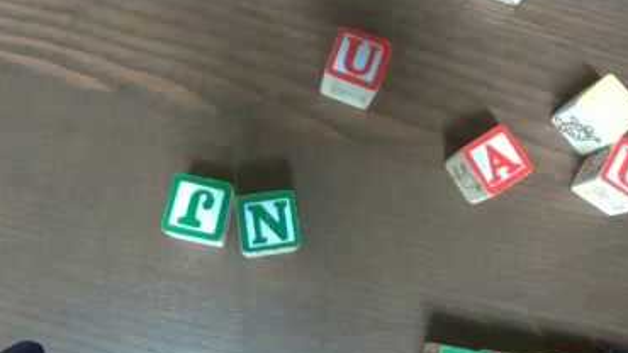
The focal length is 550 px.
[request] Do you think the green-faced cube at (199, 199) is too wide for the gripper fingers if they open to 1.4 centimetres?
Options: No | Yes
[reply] Yes
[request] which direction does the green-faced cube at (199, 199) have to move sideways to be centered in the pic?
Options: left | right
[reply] right
